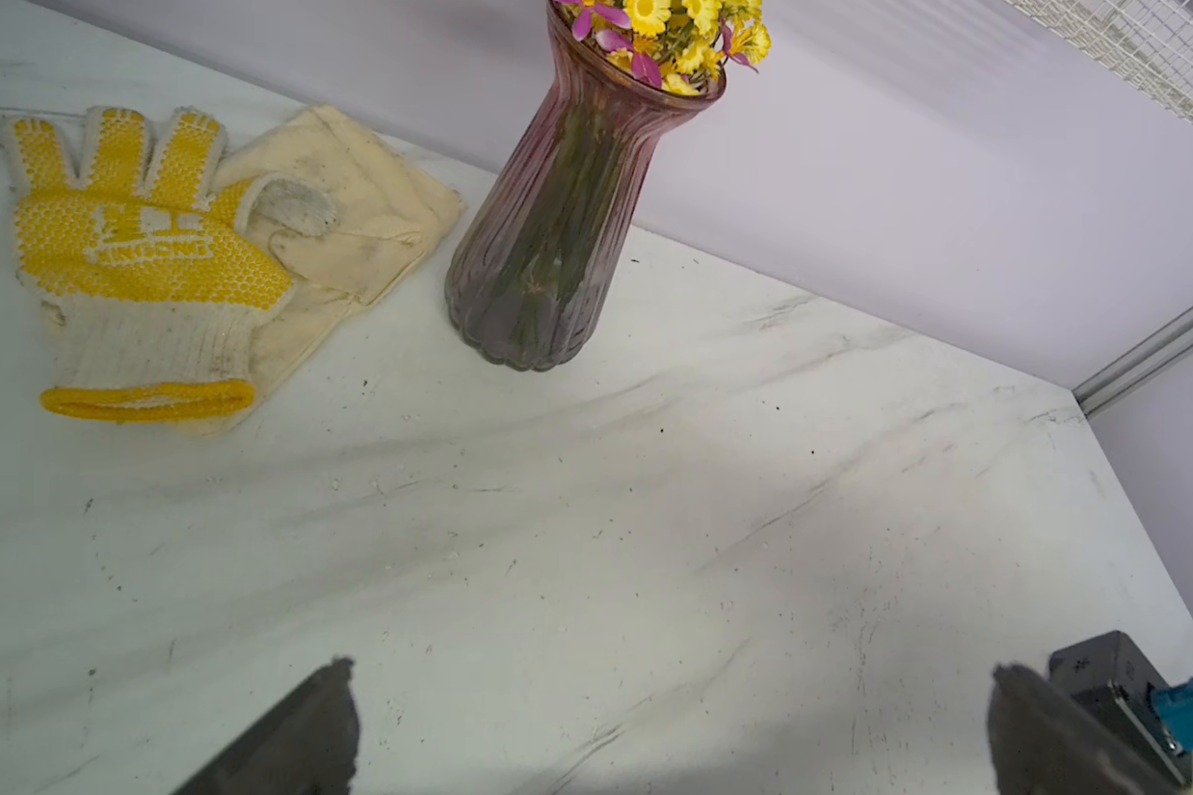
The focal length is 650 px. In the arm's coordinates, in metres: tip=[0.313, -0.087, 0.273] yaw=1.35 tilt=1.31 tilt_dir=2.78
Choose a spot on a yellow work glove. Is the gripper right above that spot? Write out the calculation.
Yellow work glove: pixel (134, 253)
Going straight down, the gripper lands: below the picture
Offset right in the picture ≈ -0.201 m
Offset up in the picture ≈ 0.233 m
Picture right, in the arm's axes = (cos(yaw), sin(yaw)) = (cos(1.35), sin(1.35)) = (0.219, 0.976)
Picture up, in the arm's axes = (-sin(yaw), cos(yaw)) = (-0.976, 0.219)
Move = offset right * picture right + offset up * picture up = -0.201 * (0.219, 0.976) + 0.233 * (-0.976, 0.219) = (-0.271, -0.145) m
Target = tip + move = (0.313, -0.087) + (-0.271, -0.145) = (0.042, -0.232) m
Length of the move = sqrt((-0.271)^2 + (-0.145)^2) = 0.307 m
Lined up (within 0.02 m)? 0.307 >= 0.02, so no
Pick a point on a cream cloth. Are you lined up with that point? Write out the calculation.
Cream cloth: pixel (398, 209)
Going straight down, the gripper lands: below the picture
Offset right in the picture ≈ -0.104 m
Offset up in the picture ≈ 0.352 m
Picture right, in the arm's axes = (cos(yaw), sin(yaw)) = (cos(1.35), sin(1.35)) = (0.219, 0.976)
Picture up, in the arm's axes = (-sin(yaw), cos(yaw)) = (-0.976, 0.219)
Move = offset right * picture right + offset up * picture up = -0.104 * (0.219, 0.976) + 0.352 * (-0.976, 0.219) = (-0.366, -0.024) m
Target = tip + move = (0.313, -0.087) + (-0.366, -0.024) = (-0.053, -0.111) m
Length of the move = sqrt((-0.366)^2 + (-0.024)^2) = 0.367 m
Lined up (within 0.02 m)? 0.367 >= 0.02, so no
